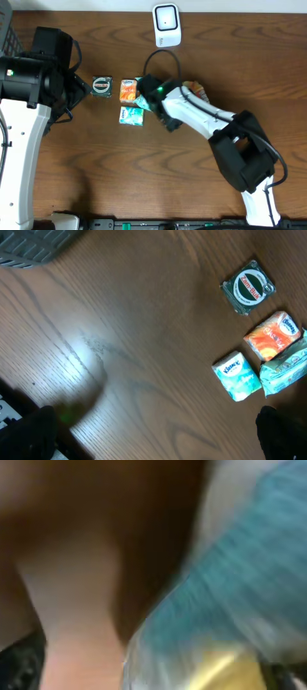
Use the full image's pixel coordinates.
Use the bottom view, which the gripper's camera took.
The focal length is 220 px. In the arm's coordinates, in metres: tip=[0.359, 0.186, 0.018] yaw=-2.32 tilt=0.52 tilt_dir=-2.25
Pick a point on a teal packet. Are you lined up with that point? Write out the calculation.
Teal packet: at (284, 559)
Going straight down, the gripper lands at: (143, 646)
Error right in the picture ≈ 0.041 m
Error up in the picture ≈ 0.041 m
Picture right, in the arm's axes = (cos(yaw), sin(yaw)) = (cos(-2.32), sin(-2.32)) = (-0.681, -0.732)
Picture up, in the arm's axes = (-sin(yaw), cos(yaw)) = (0.732, -0.681)
Move = error right · picture right + error up · picture up = 0.041 · (-0.681, -0.732) + 0.041 · (0.732, -0.681) = (0.002, -0.058) m
Goal = tip + move = (0.359, 0.186) + (0.002, -0.058) = (0.361, 0.128) m
Distance to move = √(0.002² + (-0.058)²) = 0.058 m
Lined up (within 0.02 m)? 0.058 ≥ 0.02, so no
